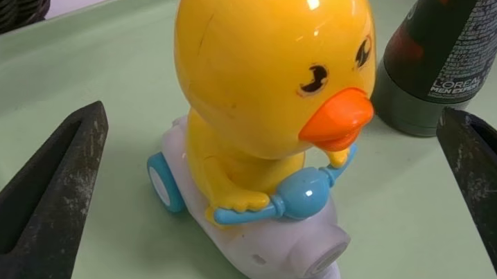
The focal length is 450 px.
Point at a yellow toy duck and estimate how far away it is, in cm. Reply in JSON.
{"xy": [274, 27], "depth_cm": 9.6}
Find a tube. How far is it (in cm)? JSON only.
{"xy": [441, 50], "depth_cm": 17.9}
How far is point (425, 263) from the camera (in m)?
0.183
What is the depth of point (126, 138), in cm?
21.0
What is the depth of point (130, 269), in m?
0.172
